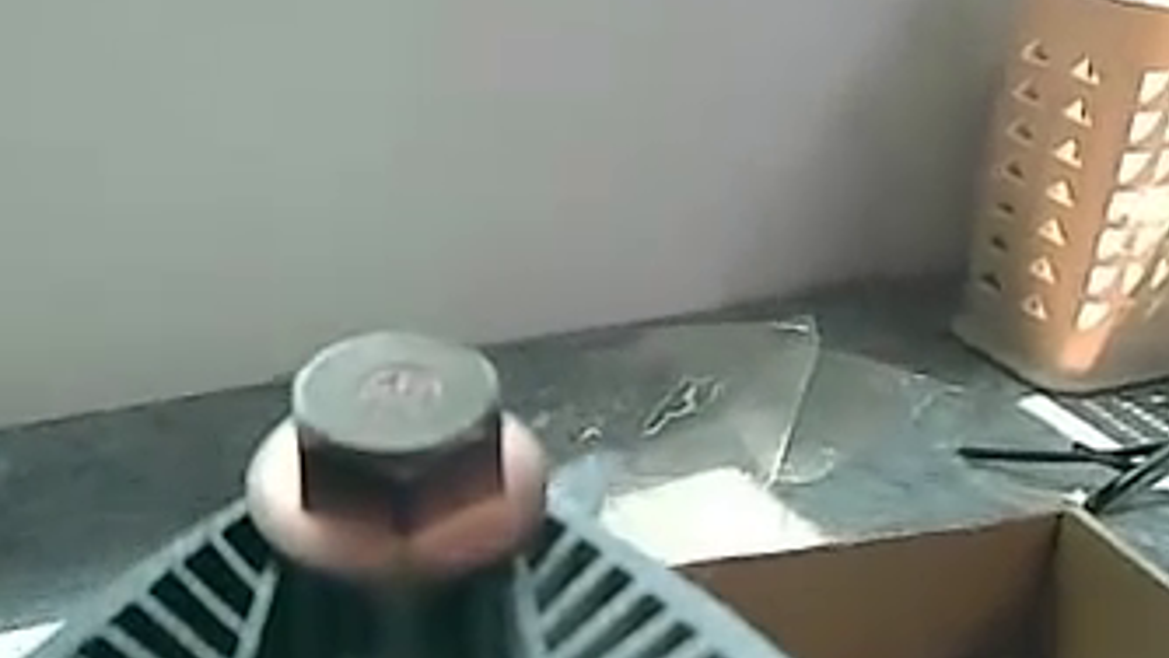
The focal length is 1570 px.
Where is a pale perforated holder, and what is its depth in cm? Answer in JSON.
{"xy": [1128, 92], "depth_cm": 58.4}
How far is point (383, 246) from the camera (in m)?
0.588
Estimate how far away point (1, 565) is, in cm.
46.8
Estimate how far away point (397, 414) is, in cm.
12.5
